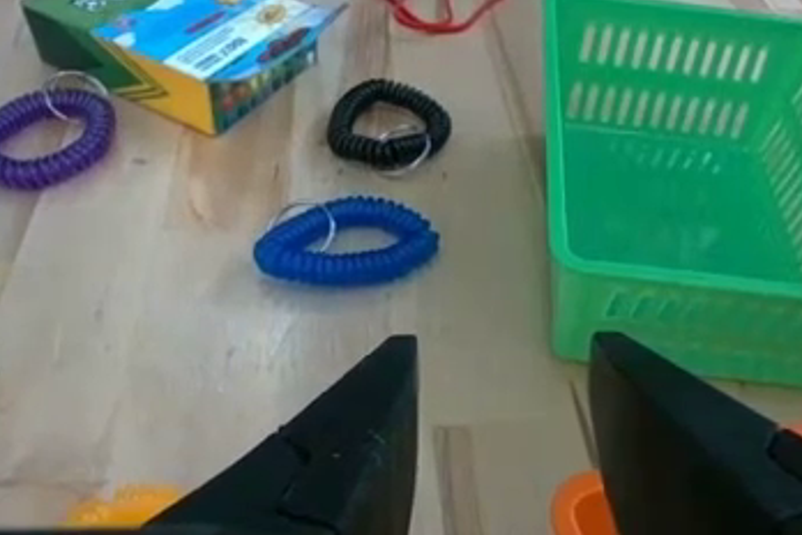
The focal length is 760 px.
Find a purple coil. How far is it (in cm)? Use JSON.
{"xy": [26, 174], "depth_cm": 26.4}
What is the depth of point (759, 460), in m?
0.069
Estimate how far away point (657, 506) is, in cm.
8.3
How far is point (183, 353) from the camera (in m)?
0.225
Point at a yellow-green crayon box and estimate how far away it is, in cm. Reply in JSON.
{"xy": [185, 35], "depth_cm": 29.8}
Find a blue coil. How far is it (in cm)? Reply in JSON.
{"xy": [293, 264], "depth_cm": 24.2}
